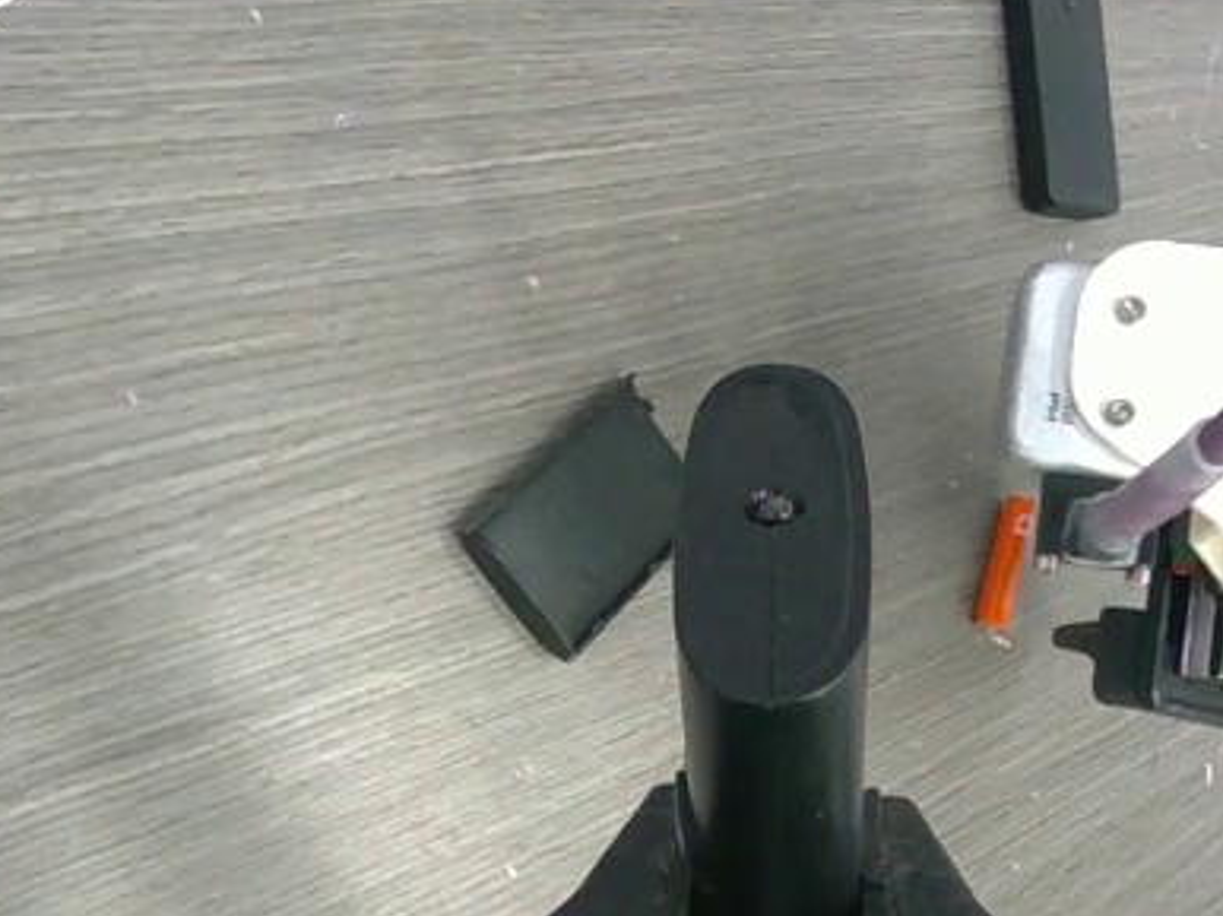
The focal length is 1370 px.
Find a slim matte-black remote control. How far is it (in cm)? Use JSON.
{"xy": [1069, 30], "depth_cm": 44.0}
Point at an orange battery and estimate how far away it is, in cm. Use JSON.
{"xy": [996, 610], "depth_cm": 41.7}
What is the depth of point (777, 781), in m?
0.100
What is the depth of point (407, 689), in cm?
29.8
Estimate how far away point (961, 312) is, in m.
0.420
